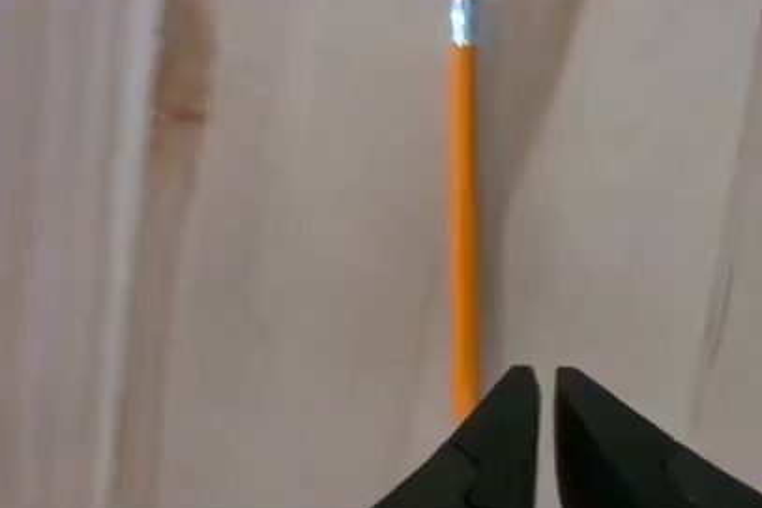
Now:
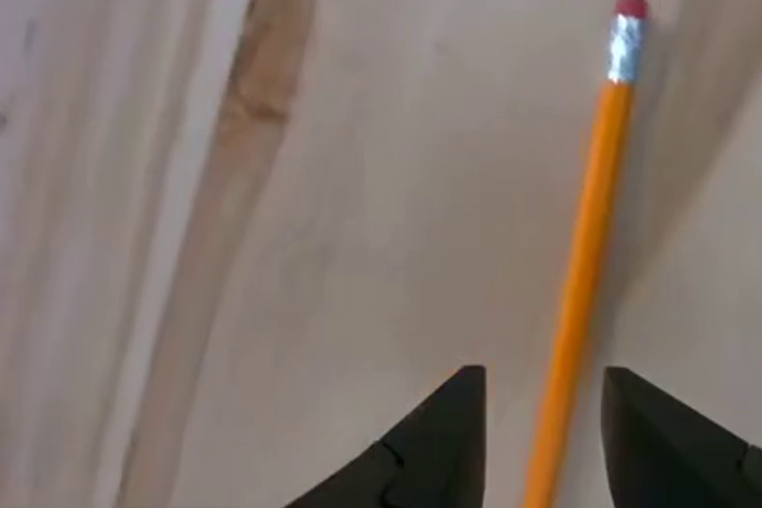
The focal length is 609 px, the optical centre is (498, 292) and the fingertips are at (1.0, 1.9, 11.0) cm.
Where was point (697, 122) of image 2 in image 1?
[532, 69]
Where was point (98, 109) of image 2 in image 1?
[48, 134]
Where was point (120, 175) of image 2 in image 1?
[74, 187]
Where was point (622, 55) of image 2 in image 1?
[461, 22]
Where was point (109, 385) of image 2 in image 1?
[93, 371]
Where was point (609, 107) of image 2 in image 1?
[458, 68]
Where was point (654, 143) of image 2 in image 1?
[501, 91]
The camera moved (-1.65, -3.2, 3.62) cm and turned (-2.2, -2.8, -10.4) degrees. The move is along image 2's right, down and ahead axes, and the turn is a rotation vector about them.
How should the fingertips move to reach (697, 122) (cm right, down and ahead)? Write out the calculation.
In image 1: (532, 69)
Lens distortion: small
Without the rotation = (532, 69) rotated by (2.2, 2.8, 10.4) degrees = (605, 54)
Parallax in x = 605 − 697 = -92 px
Pixels from centre = 605 − 498 = 107 px
Depth = (focal length × move right − pixels from centre × move ahead) / parallax = (609 × (-1.65) − 107 × 3.62) / (-92) = (-1004.85 − 387.34) / (-92) = -1392.19 / (-92) = 15.1 cm
Right of the camera = (x − centre x) × depth / focal length = (697 − 498) × 15.1 / 609 = 4.9 cm
Down from the camera = (y − centre y) × depth / focal length = (122 − 292) × 15.1 / 609 = -4.2 cm
Offset = (right, down, depth) − fingertips = (4.9, -4.2, 15.1) − (1.0, 1.9, 11.0) = (3.9, -6.1, 4.1) cm
Between the fingers? no
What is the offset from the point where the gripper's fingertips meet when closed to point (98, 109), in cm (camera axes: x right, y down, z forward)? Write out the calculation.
In image 1: (48, 134)
Lens distortion: small
Without the rotation = (48, 134) rotated by (2.2, 2.8, 10.4) degrees = (124, 40)
Parallax in y = 40 − 109 = -69 px
Pixels from centre = 40 − 292 = -252 px
Depth = (focal length × move down − pixels from centre × move ahead) / parallax = (609 × (-3.2) − (-252) × 3.62) / (-69) = (-1948.8 − (-912.24)) / (-69) = -1036.56 / (-69) = 15.0 cm
Right of the camera ≈ -10.0 cm
Down from the camera ≈ -4.6 cm
Offset = (right, down, depth) − fingertips = (-10.0, -4.6, 15.0) − (1.0, 1.9, 11.0) = (-11.0, -6.5, 4.0) cm
Between the fingers? no
